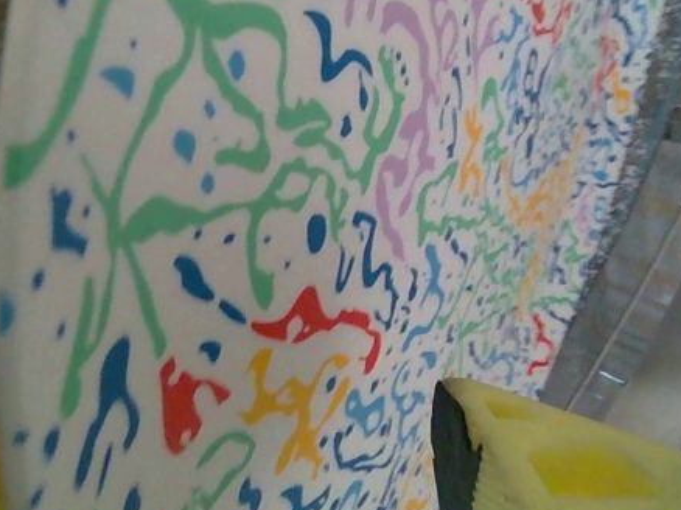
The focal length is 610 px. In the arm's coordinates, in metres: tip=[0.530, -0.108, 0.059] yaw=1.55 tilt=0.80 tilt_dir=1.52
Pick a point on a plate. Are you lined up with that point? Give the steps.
Plate: at (307, 92)
Spot straight below the gripper: (263, 392)
Offset right in the picture ≈ 0.015 m
Offset up in the picture ≈ 0.045 m
Picture right, in the arm's axes = (cos(yaw), sin(yaw)) = (cos(1.55), sin(1.55)) = (0.021, 1.000)
Picture up, in the arm's axes = (-sin(yaw), cos(yaw)) = (-1.000, 0.021)
Move = offset right × picture right + offset up × picture up = 0.015 × (0.021, 1.000) + 0.045 × (-1.000, 0.021) = (-0.045, 0.016) m
New position = tip + move = (0.530, -0.108) + (-0.045, 0.016) = (0.485, -0.092) m
Length of the move = √((-0.045)² + 0.016²) = 0.048 m
Lined up (within 0.02 m)? 0.048 ≥ 0.02, so no
